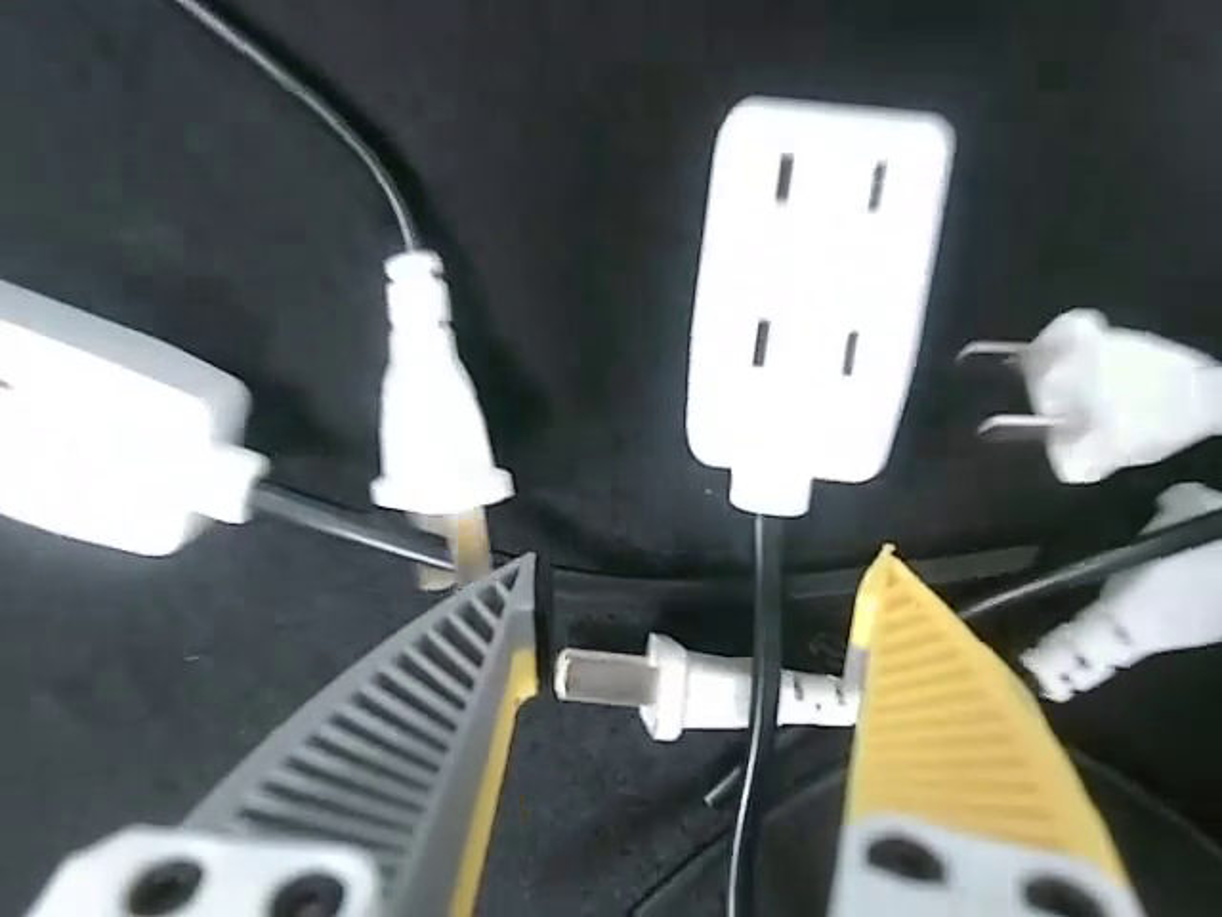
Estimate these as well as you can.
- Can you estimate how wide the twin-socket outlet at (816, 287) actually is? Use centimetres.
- around 3.0 cm
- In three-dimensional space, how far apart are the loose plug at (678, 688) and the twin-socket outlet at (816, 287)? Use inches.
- around 2.7 in
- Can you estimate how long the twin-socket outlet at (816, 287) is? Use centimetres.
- around 5.6 cm
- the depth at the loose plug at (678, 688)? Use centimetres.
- around 14.2 cm
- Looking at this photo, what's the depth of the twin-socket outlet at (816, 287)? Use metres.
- around 0.117 m
